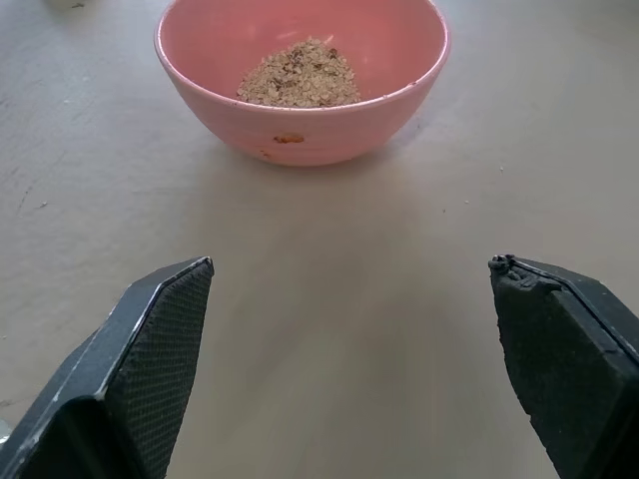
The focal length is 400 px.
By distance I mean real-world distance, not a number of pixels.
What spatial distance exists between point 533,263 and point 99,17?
32.4 centimetres

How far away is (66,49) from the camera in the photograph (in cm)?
25.4

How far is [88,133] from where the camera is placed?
21.1 centimetres

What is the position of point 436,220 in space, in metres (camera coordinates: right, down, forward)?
(0.054, -0.015, 0.180)

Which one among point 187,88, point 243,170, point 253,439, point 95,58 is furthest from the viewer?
point 95,58

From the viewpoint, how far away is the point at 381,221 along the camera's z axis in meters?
0.180

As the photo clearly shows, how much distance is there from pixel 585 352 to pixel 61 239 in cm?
19.3

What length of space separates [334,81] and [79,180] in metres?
0.143

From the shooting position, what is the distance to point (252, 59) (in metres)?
0.226

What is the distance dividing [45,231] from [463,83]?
23.7 cm

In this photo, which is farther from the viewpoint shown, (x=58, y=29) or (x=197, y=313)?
(x=58, y=29)

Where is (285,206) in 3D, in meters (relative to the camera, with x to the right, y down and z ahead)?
(-0.015, -0.021, 0.184)

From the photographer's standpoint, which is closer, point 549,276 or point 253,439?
point 549,276

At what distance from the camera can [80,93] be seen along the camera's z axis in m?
0.229

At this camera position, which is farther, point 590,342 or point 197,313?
point 197,313

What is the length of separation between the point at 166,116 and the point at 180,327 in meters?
0.175

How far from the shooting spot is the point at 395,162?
200mm

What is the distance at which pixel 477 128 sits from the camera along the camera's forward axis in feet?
0.705

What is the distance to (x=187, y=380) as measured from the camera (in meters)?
0.082

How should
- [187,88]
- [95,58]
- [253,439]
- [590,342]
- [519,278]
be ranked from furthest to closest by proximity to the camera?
[95,58] → [187,88] → [253,439] → [519,278] → [590,342]

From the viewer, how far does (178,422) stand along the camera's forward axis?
0.250ft

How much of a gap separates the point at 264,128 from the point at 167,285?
0.094 meters

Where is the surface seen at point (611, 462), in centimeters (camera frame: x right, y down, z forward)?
(4.5, 3.2, 6.2)
